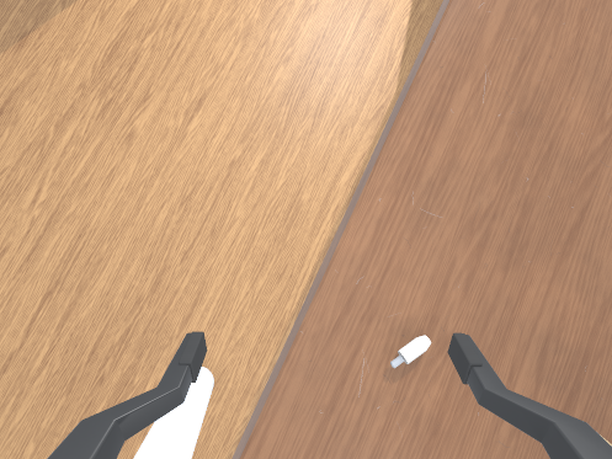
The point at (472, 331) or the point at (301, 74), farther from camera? The point at (301, 74) is the farther one.
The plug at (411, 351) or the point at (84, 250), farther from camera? The point at (84, 250) is the farther one.
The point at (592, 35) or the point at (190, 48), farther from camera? The point at (190, 48) is the farther one.
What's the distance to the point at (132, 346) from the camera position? I'd say 832mm.
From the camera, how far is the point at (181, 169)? Estimated at 876mm.
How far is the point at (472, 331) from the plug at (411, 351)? Estimated: 63mm.
